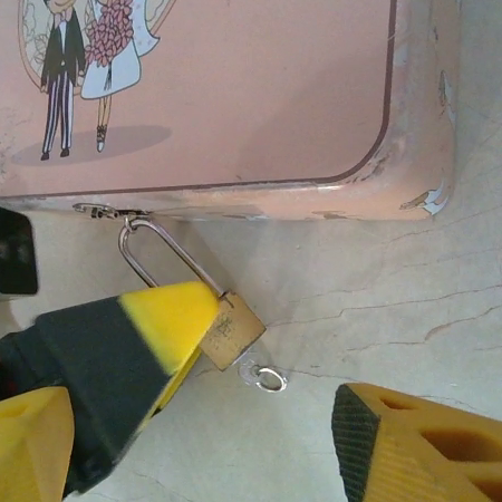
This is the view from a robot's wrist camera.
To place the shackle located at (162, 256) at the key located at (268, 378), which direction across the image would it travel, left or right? right
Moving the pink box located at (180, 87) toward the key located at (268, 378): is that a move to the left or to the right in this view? right
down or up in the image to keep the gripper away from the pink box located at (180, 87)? down
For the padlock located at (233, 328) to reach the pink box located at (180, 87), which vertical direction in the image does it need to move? up
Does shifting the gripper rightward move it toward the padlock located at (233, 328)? Yes
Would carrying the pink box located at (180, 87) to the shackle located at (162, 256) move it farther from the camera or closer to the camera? farther
